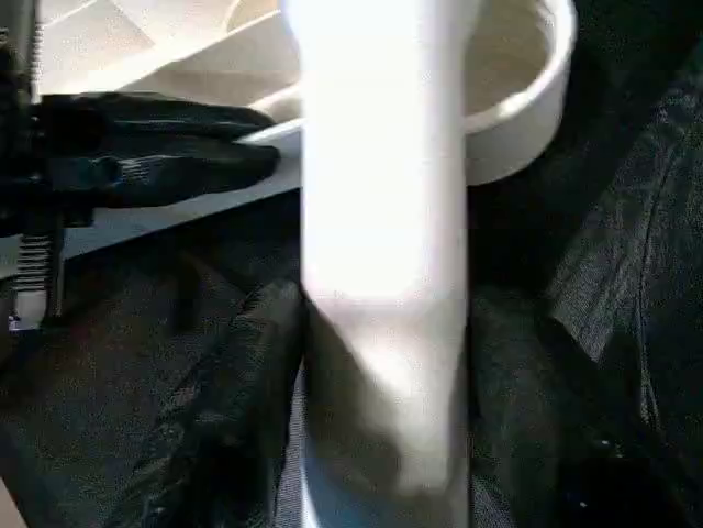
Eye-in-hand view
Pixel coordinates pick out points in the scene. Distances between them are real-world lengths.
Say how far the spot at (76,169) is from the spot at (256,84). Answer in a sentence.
As the crow flies, the spot at (76,169) to the spot at (256,84) is 0.088 m.
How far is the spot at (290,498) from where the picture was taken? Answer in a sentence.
Along the camera's viewing axis, the spot at (290,498) is 0.130 m out.
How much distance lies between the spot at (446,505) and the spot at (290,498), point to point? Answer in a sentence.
The direct distance between the spot at (446,505) and the spot at (290,498) works out to 0.058 m.
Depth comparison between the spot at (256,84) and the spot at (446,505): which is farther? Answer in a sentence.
Between the spot at (446,505) and the spot at (256,84), the one that lies farther from the camera is the spot at (256,84).
